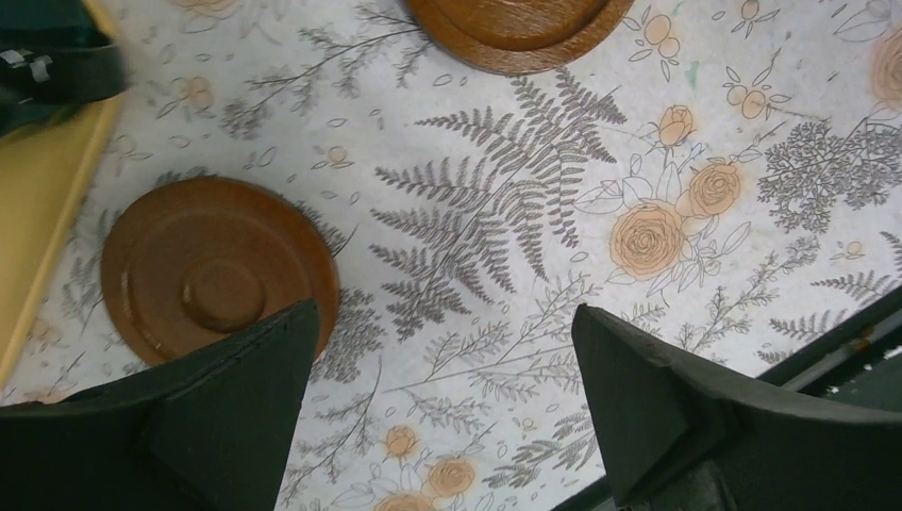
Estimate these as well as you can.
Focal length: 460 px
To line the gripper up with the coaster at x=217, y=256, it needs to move 109mm left.
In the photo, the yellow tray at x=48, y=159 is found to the left of the gripper.
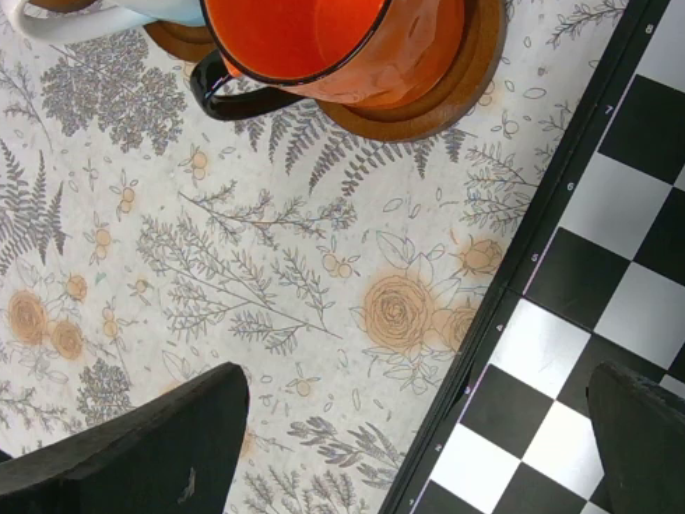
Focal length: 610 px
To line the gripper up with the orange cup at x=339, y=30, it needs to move 41mm left.
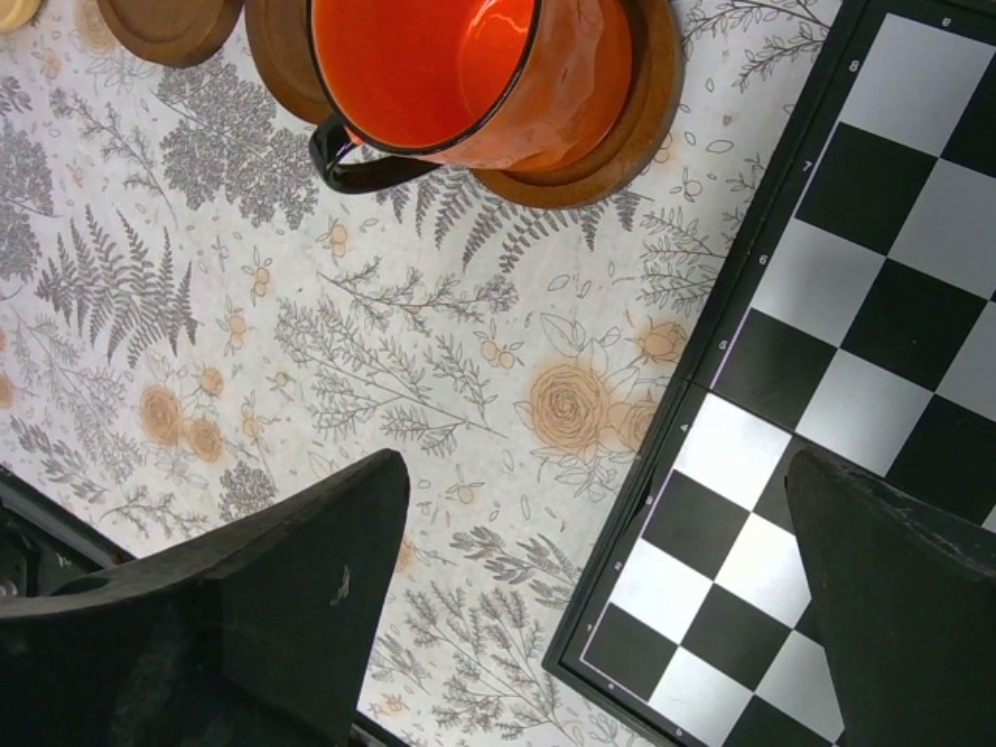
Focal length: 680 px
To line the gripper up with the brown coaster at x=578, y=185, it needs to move 9mm left.
